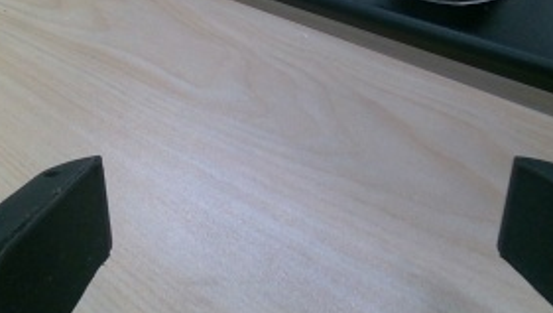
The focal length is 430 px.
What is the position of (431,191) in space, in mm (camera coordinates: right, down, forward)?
(51, 12, 143)

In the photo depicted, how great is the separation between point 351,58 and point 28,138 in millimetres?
140

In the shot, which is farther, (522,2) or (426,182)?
(522,2)

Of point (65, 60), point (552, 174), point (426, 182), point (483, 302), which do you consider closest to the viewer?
point (552, 174)

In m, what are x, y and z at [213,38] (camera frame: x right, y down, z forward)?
(-0.030, -0.056, 0.199)

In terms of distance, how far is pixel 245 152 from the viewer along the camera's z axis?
16.0 cm

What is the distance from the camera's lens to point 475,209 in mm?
138

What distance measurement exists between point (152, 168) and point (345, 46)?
0.317 ft

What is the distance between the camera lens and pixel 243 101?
0.572ft

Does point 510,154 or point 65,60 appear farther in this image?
point 65,60

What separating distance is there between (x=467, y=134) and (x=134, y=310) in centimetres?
12.6

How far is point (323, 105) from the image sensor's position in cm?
16.8

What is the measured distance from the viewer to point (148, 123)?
17.3cm

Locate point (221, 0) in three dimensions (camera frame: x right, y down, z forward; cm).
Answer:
(-2.8, -7.9, 21.5)

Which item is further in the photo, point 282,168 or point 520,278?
point 282,168

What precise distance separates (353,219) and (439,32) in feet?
0.267

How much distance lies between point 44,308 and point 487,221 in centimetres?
12.3

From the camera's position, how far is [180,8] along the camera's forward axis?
21.5cm

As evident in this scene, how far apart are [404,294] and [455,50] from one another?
95 mm

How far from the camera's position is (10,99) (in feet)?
0.624

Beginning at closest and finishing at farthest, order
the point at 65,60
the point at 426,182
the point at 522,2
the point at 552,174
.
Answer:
the point at 552,174 → the point at 426,182 → the point at 522,2 → the point at 65,60

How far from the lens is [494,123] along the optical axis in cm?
15.5

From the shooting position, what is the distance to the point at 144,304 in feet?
0.430
